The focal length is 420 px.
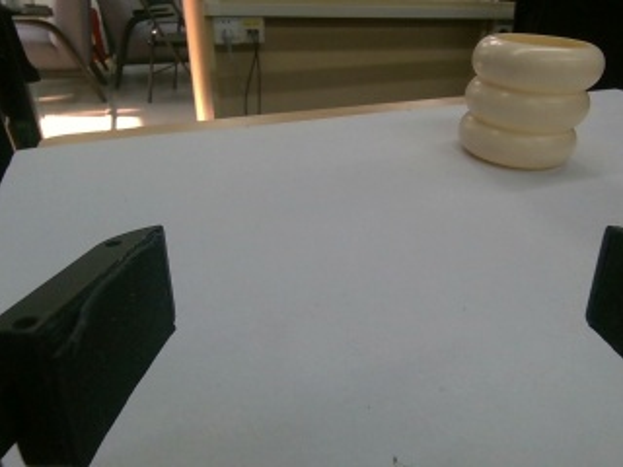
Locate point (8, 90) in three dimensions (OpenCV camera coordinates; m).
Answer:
(-0.879, -0.417, 1.271)

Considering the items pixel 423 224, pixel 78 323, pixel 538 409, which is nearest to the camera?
pixel 78 323

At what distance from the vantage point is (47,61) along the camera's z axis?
9.294 ft

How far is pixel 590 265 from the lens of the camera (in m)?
0.246

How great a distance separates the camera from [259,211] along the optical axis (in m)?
0.301

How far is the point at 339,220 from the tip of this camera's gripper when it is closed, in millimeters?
179

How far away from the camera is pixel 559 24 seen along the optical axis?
1306 mm

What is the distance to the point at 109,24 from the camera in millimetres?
3189

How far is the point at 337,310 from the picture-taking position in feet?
0.701

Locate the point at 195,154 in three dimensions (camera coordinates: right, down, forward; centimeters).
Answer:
(-10.4, -7.1, 38.9)

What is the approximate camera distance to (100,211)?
299 millimetres

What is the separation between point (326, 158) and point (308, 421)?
26.3cm

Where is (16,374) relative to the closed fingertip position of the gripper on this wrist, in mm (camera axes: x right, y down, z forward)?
(-56, 17, -52)

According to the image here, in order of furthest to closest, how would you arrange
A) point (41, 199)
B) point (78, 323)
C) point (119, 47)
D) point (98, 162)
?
1. point (119, 47)
2. point (98, 162)
3. point (41, 199)
4. point (78, 323)

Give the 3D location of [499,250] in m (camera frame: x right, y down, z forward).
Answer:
(0.118, 0.010, 0.259)

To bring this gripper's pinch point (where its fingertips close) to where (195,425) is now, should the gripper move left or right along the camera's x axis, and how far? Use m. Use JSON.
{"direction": "left", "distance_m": 0.059}

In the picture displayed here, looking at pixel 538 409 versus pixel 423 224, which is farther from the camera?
pixel 423 224

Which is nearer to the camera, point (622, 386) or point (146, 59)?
point (622, 386)

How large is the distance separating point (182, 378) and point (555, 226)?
25.6cm

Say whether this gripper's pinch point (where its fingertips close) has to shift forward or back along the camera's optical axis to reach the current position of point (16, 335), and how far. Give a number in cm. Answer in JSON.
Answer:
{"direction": "back", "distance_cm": 5.3}

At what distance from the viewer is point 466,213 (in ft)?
0.981

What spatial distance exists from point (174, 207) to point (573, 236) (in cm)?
27.6

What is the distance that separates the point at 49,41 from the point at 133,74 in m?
0.920

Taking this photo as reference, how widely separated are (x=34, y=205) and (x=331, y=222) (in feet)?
0.688

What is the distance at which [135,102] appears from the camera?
3093mm

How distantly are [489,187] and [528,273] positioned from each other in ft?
0.374

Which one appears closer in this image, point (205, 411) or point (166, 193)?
point (205, 411)
